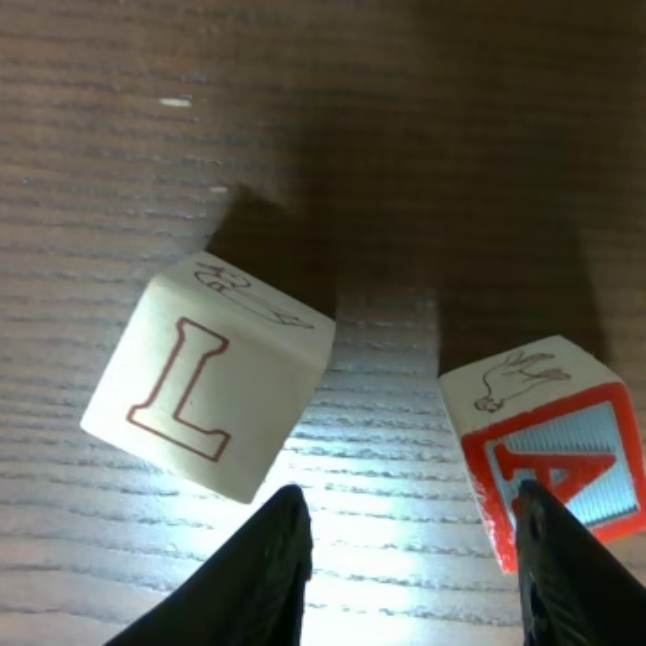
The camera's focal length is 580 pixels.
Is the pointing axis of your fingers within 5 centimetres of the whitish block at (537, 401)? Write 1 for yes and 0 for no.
1
